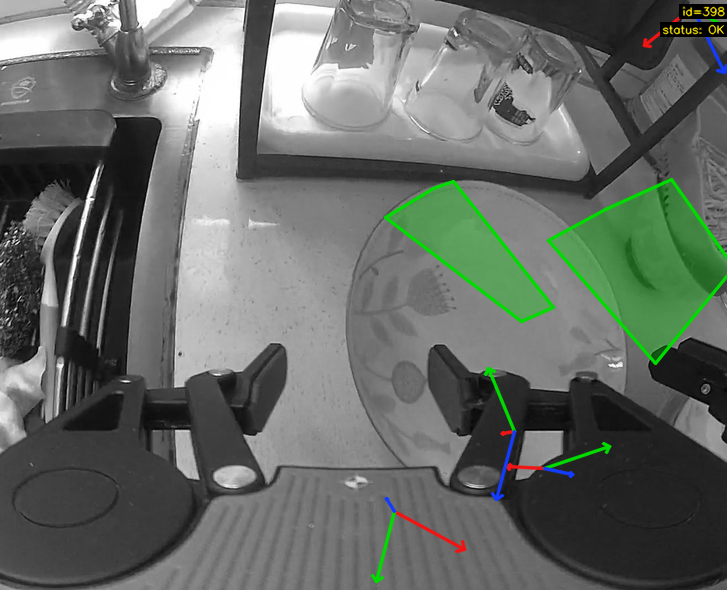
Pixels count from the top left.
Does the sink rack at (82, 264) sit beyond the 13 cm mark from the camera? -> Yes
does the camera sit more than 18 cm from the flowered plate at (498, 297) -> Yes
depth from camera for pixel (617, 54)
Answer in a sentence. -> Pixel (617, 54) lies at roughly 25.3 cm from the camera.
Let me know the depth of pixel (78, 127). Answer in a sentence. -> The depth of pixel (78, 127) is 21.5 cm.
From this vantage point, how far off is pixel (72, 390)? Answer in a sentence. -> Pixel (72, 390) lies at roughly 19.5 cm from the camera.
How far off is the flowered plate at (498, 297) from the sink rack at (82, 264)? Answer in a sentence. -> The segment joining the sink rack at (82, 264) and the flowered plate at (498, 297) has a length of 26.1 cm.
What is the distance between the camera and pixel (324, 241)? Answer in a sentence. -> Pixel (324, 241) is at a depth of 23.8 cm.
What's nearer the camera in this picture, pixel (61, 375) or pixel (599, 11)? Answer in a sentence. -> Between pixel (61, 375) and pixel (599, 11), the one more in the foreground is pixel (61, 375).
